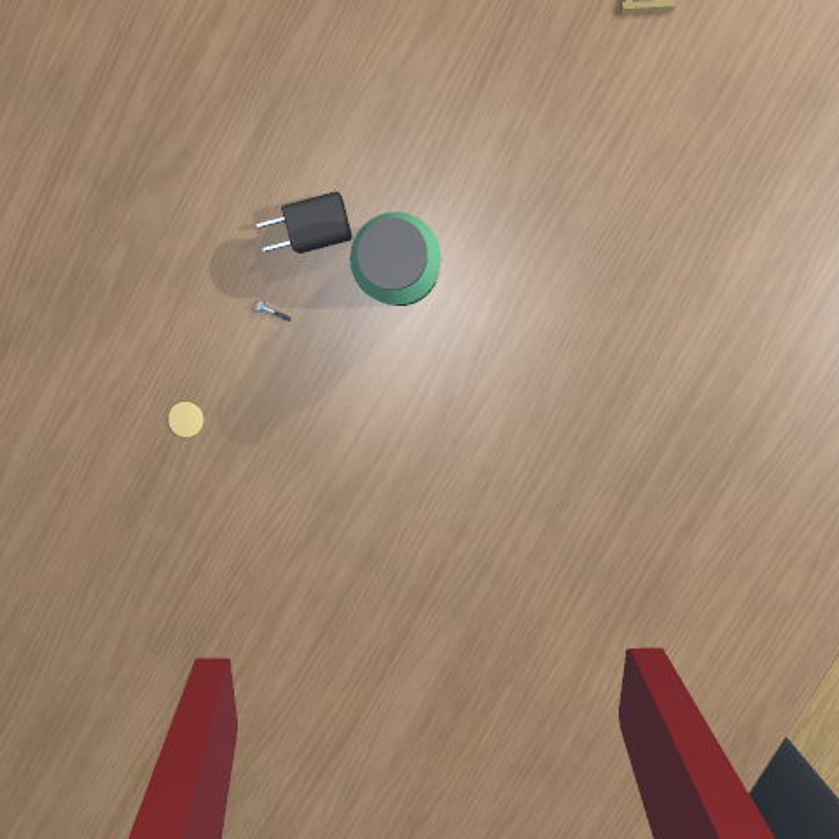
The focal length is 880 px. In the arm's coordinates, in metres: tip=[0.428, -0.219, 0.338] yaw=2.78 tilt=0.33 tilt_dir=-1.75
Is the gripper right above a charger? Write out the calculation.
Charger: at (313, 222)
Spot straight below the gripper: (431, 419)
Gap right in the image ≈ -0.059 m
Gap up in the image ≈ 0.105 m
Image right, in the arm's axes = (cos(yaw), sin(yaw)) = (cos(2.78), sin(2.78)) = (-0.935, 0.354)
Image up, in the arm's axes = (-sin(yaw), cos(yaw)) = (-0.354, -0.935)
Move = gap right × image right + gap up × image up = -0.059 × (-0.935, 0.354) + 0.105 × (-0.354, -0.935) = (0.018, -0.119) m
Target = tip + move = (0.428, -0.219) + (0.018, -0.119) = (0.446, -0.338) m
Length of the move = √(0.018² + (-0.119)²) = 0.120 m
Lined up (within 0.02 m)? 0.120 ≥ 0.02, so no
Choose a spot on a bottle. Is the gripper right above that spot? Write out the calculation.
Bottle: at (395, 259)
Spot straight below the gripper: (431, 419)
Gap right in the image ≈ -0.014 m
Gap up in the image ≈ 0.080 m
Image right, in the arm's axes = (cos(yaw), sin(yaw)) = (cos(2.78), sin(2.78)) = (-0.935, 0.354)
Image up, in the arm's axes = (-sin(yaw), cos(yaw)) = (-0.354, -0.935)
Move = gap right × image right + gap up × image up = -0.014 × (-0.935, 0.354) + 0.080 × (-0.354, -0.935) = (-0.015, -0.080) m
Target = tip + move = (0.428, -0.219) + (-0.015, -0.080) = (0.413, -0.299) m
Length of the move = √((-0.015)² + (-0.080)²) = 0.081 m
Lined up (within 0.02 m)? 0.081 ≥ 0.02, so no
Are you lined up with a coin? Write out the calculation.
Coin: at (186, 418)
Spot straight below the gripper: (431, 419)
Gap right in the image ≈ -0.136 m
Gap up in the image ≈ 0.003 m
Image right, in the arm's axes = (cos(yaw), sin(yaw)) = (cos(2.78), sin(2.78)) = (-0.935, 0.354)
Image up, in the arm's axes = (-sin(yaw), cos(yaw)) = (-0.354, -0.935)
Move = gap right × image right + gap up × image up = -0.136 × (-0.935, 0.354) + 0.003 × (-0.354, -0.935) = (0.126, -0.051) m
Target = tip + move = (0.428, -0.219) + (0.126, -0.051) = (0.554, -0.270) m
Length of the move = √(0.126² + (-0.051)²) = 0.136 m
Lined up (within 0.02 m)? 0.136 ≥ 0.02, so no
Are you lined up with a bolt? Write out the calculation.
Bolt: at (270, 310)
Spot straight below the gripper: (431, 419)
Gap right in the image ≈ -0.086 m
Gap up in the image ≈ 0.061 m
Image right, in the arm's axes = (cos(yaw), sin(yaw)) = (cos(2.78), sin(2.78)) = (-0.935, 0.354)
Image up, in the arm's axes = (-sin(yaw), cos(yaw)) = (-0.354, -0.935)
Move = gap right × image right + gap up × image up = -0.086 × (-0.935, 0.354) + 0.061 × (-0.354, -0.935) = (0.059, -0.087) m
Target = tip + move = (0.428, -0.219) + (0.059, -0.087) = (0.487, -0.306) m
Length of the move = √(0.059² + (-0.087)²) = 0.105 m
Lined up (within 0.02 m)? 0.105 ≥ 0.02, so no
